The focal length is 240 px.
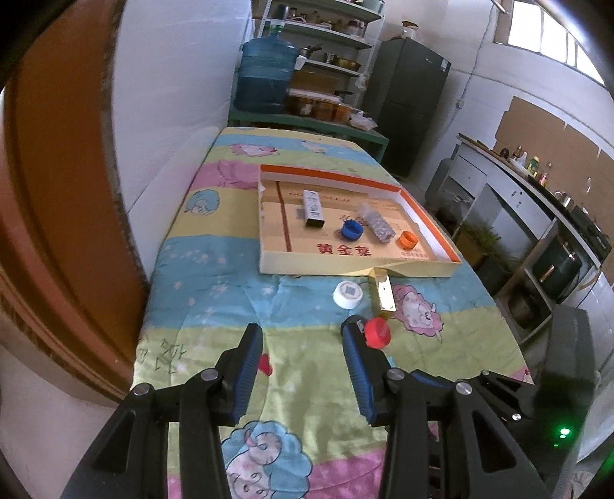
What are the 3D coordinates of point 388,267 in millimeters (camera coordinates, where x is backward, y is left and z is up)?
(-273, -102, 1)

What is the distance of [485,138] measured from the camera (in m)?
1.328

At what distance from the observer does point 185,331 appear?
0.594ft

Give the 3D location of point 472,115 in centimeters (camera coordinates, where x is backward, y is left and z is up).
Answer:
(-138.1, -152.3, 138.4)

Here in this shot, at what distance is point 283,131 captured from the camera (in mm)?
712

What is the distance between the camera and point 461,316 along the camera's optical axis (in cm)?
26.9

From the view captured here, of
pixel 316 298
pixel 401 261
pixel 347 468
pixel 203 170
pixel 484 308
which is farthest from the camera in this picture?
pixel 203 170

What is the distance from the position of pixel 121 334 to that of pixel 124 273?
0.054 meters

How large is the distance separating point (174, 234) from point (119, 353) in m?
0.159

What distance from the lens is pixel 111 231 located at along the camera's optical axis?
0.447 feet

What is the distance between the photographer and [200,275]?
226 millimetres

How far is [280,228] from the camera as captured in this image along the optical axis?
0.998 feet

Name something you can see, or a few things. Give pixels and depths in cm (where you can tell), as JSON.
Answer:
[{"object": "blue cap", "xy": [352, 230], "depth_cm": 33.4}, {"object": "clear blister pack", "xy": [378, 227]}, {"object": "small orange cap", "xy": [408, 240], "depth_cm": 35.7}, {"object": "shallow cardboard tray", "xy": [268, 265], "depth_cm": 23.7}, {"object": "dark fridge", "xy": [406, 104], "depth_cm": 160.8}, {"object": "water jug", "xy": [264, 73]}]

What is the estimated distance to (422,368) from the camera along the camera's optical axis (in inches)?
7.99

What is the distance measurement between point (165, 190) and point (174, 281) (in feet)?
0.399

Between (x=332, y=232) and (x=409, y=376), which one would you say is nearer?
(x=409, y=376)

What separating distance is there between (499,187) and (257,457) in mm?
1504

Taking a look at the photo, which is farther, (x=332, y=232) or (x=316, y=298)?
(x=332, y=232)
